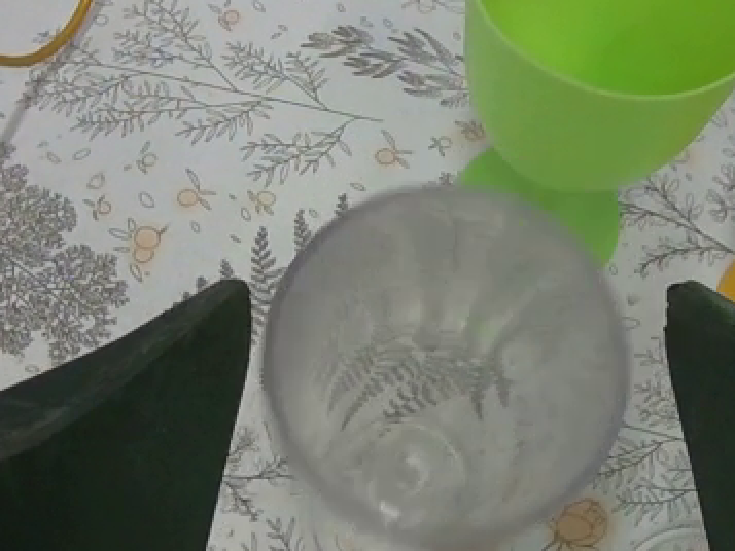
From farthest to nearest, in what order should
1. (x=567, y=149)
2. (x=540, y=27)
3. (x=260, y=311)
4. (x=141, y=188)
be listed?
1. (x=141, y=188)
2. (x=260, y=311)
3. (x=540, y=27)
4. (x=567, y=149)

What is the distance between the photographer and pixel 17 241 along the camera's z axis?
35.9 centimetres

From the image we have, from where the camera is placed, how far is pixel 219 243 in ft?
1.16

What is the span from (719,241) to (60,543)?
0.32 meters

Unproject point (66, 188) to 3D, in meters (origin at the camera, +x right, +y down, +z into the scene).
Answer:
(-0.130, -0.039, 0.366)

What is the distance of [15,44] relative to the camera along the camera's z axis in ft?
1.29

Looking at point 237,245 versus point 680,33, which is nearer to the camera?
point 680,33

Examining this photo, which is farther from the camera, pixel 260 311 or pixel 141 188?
pixel 141 188

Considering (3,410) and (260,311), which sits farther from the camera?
(260,311)

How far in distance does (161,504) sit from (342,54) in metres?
0.30

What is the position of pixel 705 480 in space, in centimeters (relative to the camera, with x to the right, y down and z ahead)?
(5.3, 3.3, 12.5)

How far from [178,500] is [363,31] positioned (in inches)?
12.03

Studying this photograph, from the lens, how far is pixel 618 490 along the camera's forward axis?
311 mm

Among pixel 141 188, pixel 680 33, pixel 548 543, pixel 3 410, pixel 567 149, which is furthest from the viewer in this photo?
pixel 141 188

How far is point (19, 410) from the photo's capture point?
0.09m

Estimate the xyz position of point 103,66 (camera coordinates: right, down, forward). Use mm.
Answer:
(-123, -98, 385)

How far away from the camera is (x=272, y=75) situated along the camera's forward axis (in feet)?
1.25

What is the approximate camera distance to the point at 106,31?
1.286 ft

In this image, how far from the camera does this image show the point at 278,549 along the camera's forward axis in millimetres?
313

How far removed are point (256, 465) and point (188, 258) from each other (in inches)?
3.61

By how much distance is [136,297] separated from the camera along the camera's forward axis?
34.8cm

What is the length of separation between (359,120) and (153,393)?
0.903 feet

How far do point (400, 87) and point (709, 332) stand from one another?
274mm
